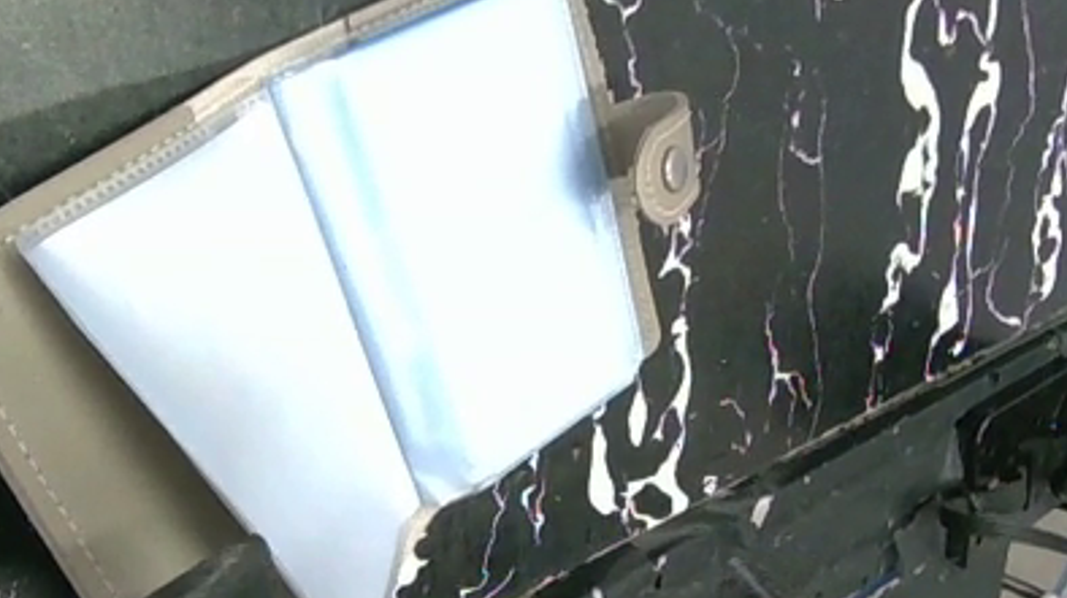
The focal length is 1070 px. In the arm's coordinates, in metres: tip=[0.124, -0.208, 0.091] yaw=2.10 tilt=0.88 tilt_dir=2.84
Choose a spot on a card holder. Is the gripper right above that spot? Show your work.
Card holder: pixel (120, 501)
Where the gripper would land: (297, 474)
Error right in the image ≈ -0.031 m
Error up in the image ≈ 0.003 m
Image right, in the arm's axes = (cos(yaw), sin(yaw)) = (cos(2.10), sin(2.10)) = (-0.505, 0.863)
Image up, in the arm's axes = (-sin(yaw), cos(yaw)) = (-0.863, -0.505)
Move = error right × image right + error up × image up = -0.031 × (-0.505, 0.863) + 0.003 × (-0.863, -0.505) = (0.013, -0.028) m
New position = tip + move = (0.124, -0.208) + (0.013, -0.028) = (0.137, -0.236) m
Length of the move = √(0.013² + (-0.028)²) = 0.031 m
Lined up (within 0.02 m)? 0.031 ≥ 0.02, so no
